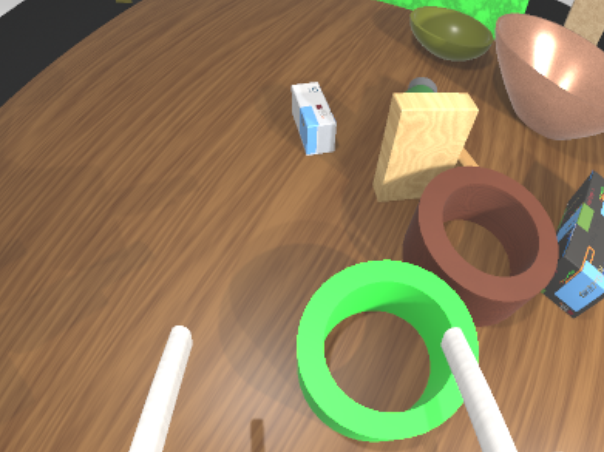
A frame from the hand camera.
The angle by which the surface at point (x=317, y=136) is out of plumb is 0°.
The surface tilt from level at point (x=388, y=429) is 1°.
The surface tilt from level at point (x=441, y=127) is 90°.
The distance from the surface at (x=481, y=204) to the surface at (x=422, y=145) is 0.072 metres.
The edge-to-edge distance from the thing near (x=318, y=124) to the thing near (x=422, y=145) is 0.049 metres.
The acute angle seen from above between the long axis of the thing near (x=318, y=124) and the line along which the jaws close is 77°.
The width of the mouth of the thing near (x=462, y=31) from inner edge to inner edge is 0.100 metres.
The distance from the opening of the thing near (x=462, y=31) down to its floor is 0.039 metres.
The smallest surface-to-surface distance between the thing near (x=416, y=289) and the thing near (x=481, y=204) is 0.005 metres.
